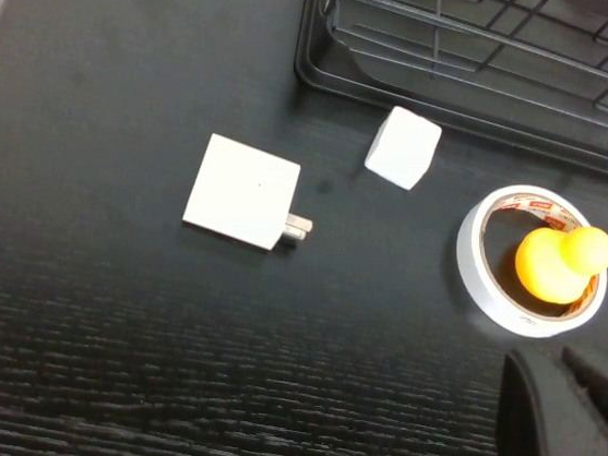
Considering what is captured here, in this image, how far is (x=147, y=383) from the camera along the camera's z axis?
336 millimetres

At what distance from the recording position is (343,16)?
46.5 cm

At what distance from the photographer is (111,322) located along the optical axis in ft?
1.128

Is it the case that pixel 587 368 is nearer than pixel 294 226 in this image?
Yes

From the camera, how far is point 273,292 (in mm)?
377

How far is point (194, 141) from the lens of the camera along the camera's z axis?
1.333 feet

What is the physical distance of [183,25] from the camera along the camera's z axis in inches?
17.41

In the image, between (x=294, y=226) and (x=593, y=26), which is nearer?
(x=294, y=226)

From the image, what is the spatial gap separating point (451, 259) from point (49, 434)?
0.252 meters

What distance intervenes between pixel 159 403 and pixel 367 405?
0.112 meters

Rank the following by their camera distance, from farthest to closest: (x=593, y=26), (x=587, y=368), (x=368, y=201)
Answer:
(x=593, y=26) > (x=368, y=201) > (x=587, y=368)

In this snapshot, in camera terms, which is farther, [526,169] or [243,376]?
[526,169]

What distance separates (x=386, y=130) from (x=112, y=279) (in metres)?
0.191

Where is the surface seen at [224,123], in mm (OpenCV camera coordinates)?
(-51, -66, 418)

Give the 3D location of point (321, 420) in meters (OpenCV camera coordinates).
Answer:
(0.009, 0.103, 0.354)

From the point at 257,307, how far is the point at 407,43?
0.749 feet

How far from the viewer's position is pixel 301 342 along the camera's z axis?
14.53 inches

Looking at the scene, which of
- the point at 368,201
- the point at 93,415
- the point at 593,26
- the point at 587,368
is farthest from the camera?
the point at 593,26

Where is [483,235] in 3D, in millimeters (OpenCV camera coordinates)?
(112, 4, 413)

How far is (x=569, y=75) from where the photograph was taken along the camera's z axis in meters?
0.507

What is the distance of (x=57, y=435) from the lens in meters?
0.314

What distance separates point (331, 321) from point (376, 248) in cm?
5.8

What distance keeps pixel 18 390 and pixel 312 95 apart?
10.07 inches
